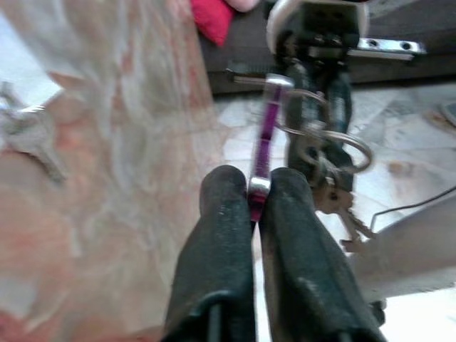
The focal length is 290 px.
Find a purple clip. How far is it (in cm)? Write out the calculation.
Location: (278, 85)
Opposite edges: (250, 211), (281, 75)
Size in pixels = sqrt((281 - 250)**2 + (211 - 75)**2) = 139 px
Physical size ~ 4.7 cm
Distance from the camera = focal length * physical size / size in pixels = 290 * 4.7 / 139 = 9.8 cm
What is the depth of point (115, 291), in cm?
23.5
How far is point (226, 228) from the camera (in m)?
0.07
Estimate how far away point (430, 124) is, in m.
1.23
